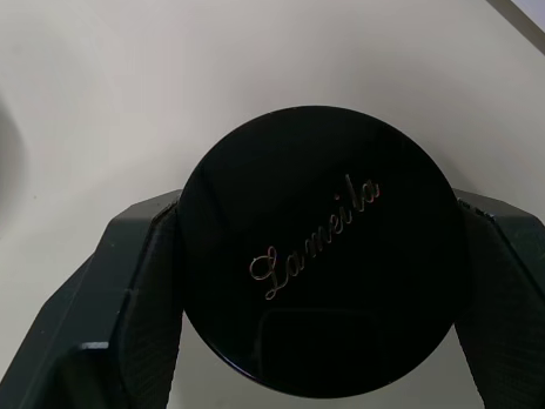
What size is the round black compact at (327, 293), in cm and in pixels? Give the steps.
Actual span ≈ 4.8 cm
Opposite edges: (307, 107), (339, 396)
Span in pixels = √((339 - 307)² + (396 - 107)²) = 291 px
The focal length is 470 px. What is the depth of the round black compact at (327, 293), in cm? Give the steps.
Distance from the camera = focal length × actual span / span in pixels = 470 × 4.8 / 291 = 7.8 cm
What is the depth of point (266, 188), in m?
0.080
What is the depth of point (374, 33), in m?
0.124
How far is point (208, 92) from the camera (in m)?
0.119
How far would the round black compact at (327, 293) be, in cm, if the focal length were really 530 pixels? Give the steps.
Distance from the camera = focal length × actual span / span in pixels = 530 × 4.8 / 291 = 8.7 cm
